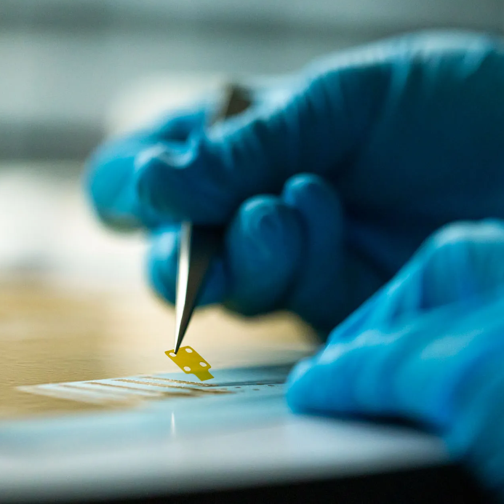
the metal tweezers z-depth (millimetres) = 293
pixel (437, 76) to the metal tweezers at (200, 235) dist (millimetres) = 82
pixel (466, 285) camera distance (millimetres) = 203
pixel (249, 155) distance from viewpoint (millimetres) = 295
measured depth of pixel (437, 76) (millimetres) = 306
